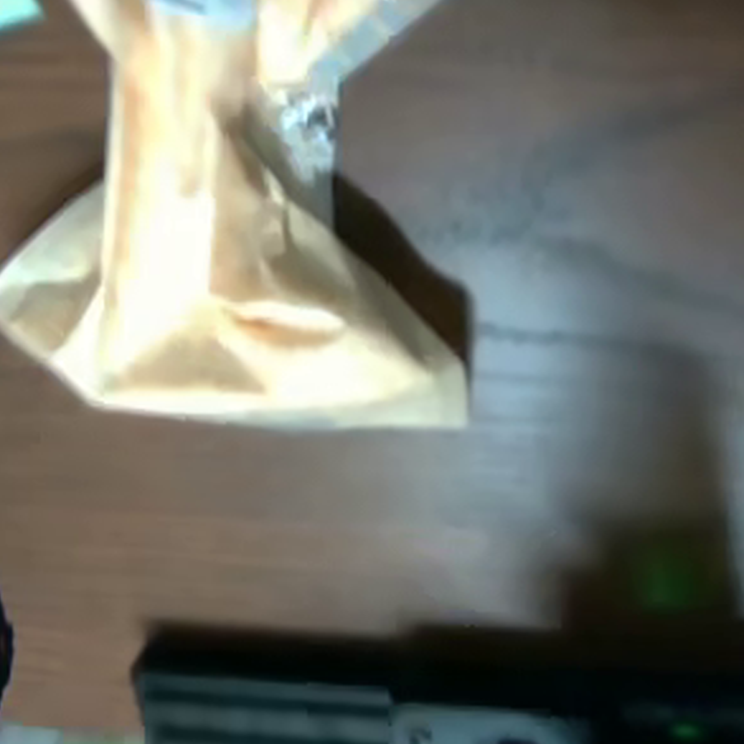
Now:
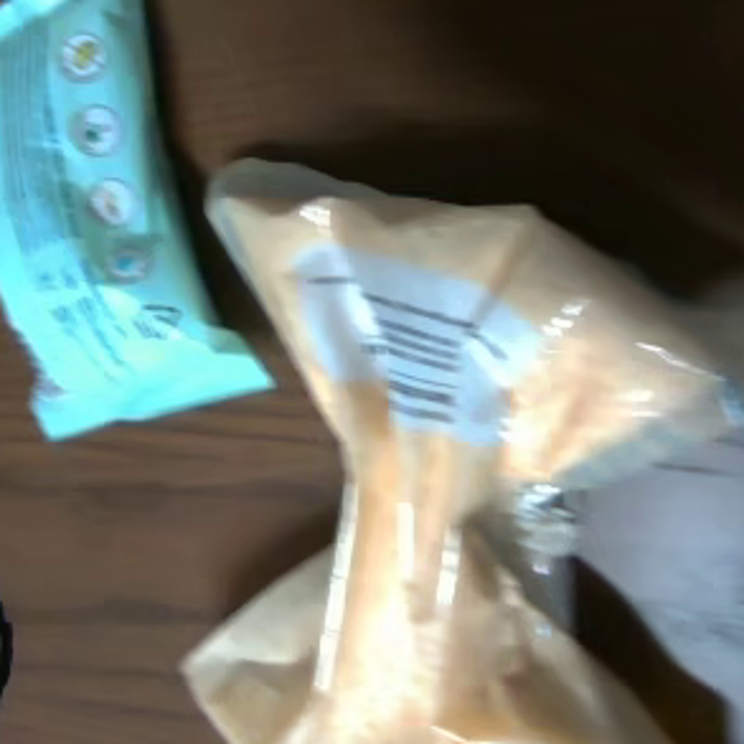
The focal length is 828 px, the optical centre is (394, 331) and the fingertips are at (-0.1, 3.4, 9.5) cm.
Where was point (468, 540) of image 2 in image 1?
[232, 141]
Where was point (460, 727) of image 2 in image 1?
[231, 294]
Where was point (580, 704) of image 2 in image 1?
[332, 273]
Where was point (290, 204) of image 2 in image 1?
out of view
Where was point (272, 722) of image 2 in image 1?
[66, 322]
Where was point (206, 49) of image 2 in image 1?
out of view
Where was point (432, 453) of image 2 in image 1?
[188, 39]
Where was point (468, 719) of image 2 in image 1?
[238, 289]
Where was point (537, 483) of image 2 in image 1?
[294, 97]
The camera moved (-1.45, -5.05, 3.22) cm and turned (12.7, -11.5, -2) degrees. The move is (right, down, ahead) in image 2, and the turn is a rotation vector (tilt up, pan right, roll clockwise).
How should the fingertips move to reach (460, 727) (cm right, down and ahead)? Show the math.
In image 1: (231, 294)
Lens distortion: small
Without the rotation = (231, 294) rotated by (-12.7, 11.5, 2) degrees = (397, 476)
Disparity in y = 476 - 727 = -251 px
Pixels from centre = 476 - 331 = 145 px
Depth = (focal length × move down - pixels from centre × move ahead) / disparity = (828 × (-5.05) - 145 × 3.22) / (-251) = (-4181.4 - 466.9) / (-251) = -4648.3 / (-251) = 18.5 cm
Right of the camera = (x - centre x) × depth / focal length = (460 - 394) × 18.5 / 828 = 1.5 cm
Down from the camera = (y - centre y) × depth / focal length = (727 - 331) × 18.5 / 828 = 8.8 cm
From the fingertips = (right, down, depth) - fingertips = (1.5, 8.8, 18.5) - (-0.1, 3.4, 9.5) = (1.6, 5.4, 9.0) cm
Would the fingertips close on that exact spot? no
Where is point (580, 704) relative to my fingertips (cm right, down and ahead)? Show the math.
In image 1: (332, 273)
Lens distortion: small
Without the rotation = (332, 273) rotated by (-12.7, 11.5, 2) degrees = (499, 459)
Disparity in y = 459 - 704 = -245 px
Pixels from centre = 459 - 331 = 128 px
Depth = (focal length × move down - pixels from centre × move ahead) / disparity = (828 × (-5.05) - 128 × 3.22) / (-245) = (-4181.4 - 412.16) / (-245) = -4593.56 / (-245) = 18.7 cm
Right of the camera = (x - centre x) × depth / focal length = (580 - 394) × 18.7 / 828 = 4.2 cm
Down from the camera = (y - centre y) × depth / focal length = (704 - 331) × 18.7 / 828 = 8.4 cm
From the fingertips = (right, down, depth) - fingertips = (4.2, 8.4, 18.7) - (-0.1, 3.4, 9.5) = (4.3, 5.0, 9.2) cm
Would the fingertips close on that exact spot? no
